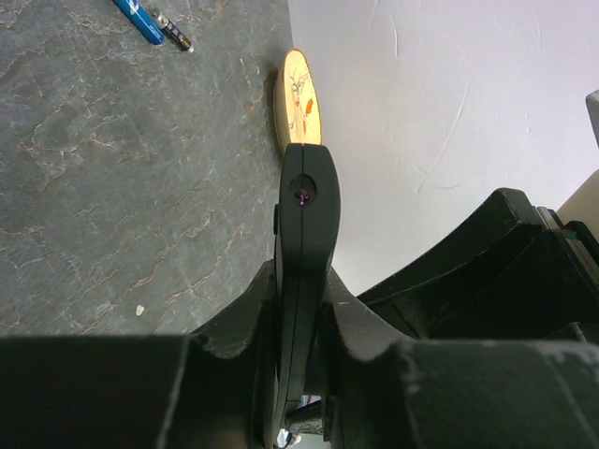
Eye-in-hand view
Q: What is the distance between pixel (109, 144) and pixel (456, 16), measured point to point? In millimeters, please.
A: 576mm
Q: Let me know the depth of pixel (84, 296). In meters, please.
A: 0.188m
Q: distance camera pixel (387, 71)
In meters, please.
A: 0.614m
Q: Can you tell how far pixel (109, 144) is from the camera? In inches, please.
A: 8.3in
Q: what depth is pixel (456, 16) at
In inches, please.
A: 22.5in
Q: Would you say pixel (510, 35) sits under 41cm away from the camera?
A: no
